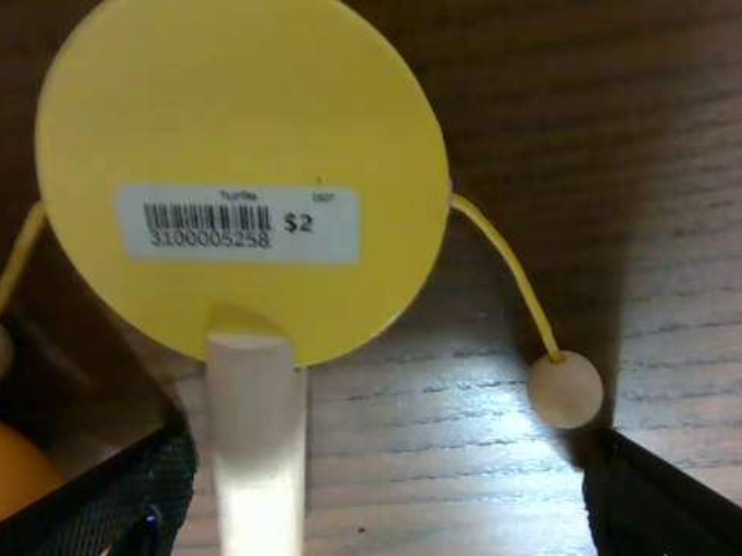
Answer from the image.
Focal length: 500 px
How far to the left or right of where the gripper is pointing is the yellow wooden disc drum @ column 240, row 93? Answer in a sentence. Compared with the fingertips, the yellow wooden disc drum @ column 240, row 93 sits off to the side by 1.4 cm left.
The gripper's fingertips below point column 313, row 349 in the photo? Yes.
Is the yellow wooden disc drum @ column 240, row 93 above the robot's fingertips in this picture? Yes.
